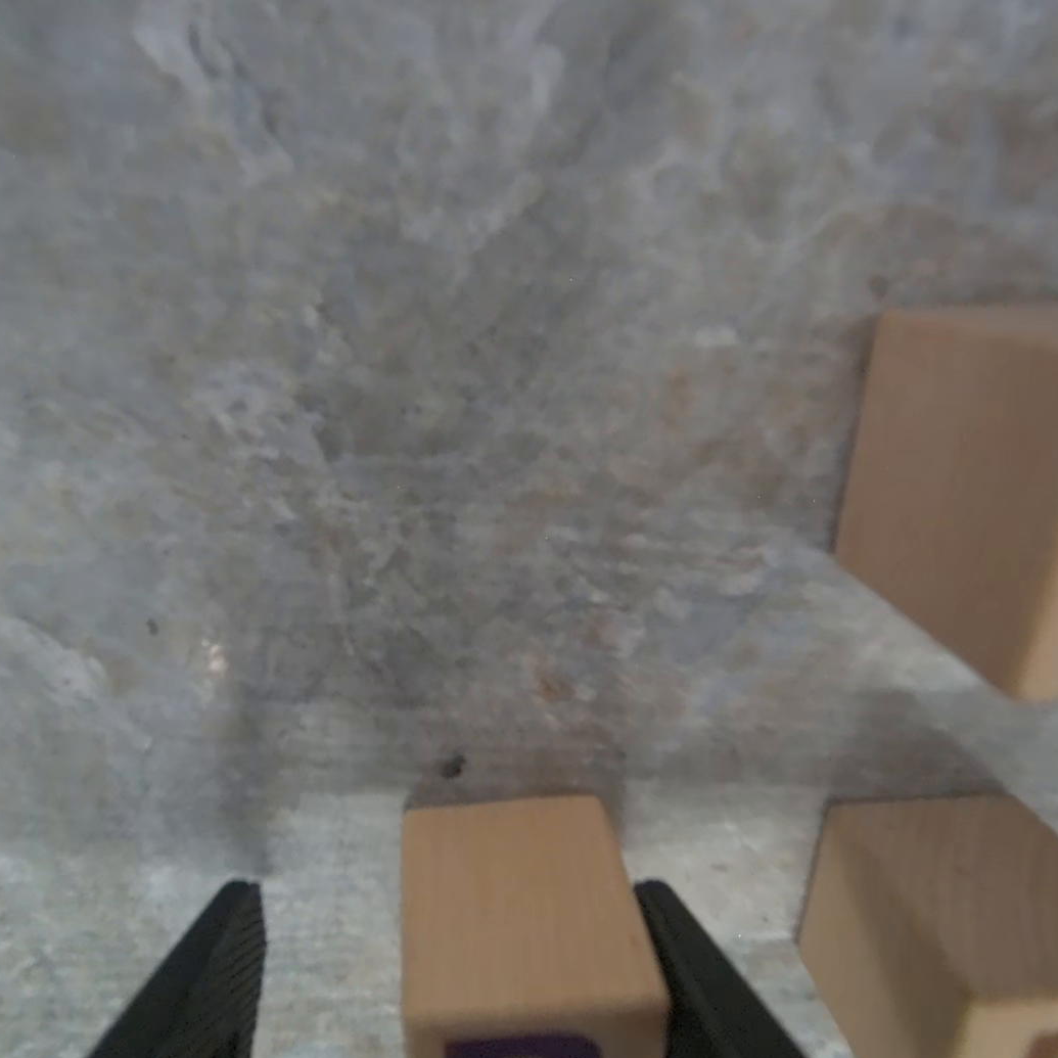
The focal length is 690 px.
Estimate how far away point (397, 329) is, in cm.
7.7
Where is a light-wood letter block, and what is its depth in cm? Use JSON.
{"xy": [1018, 1003], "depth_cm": 7.9}
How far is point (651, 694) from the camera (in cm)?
9.6
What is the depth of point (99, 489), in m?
0.082
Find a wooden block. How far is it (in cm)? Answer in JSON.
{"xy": [535, 995], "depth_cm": 7.5}
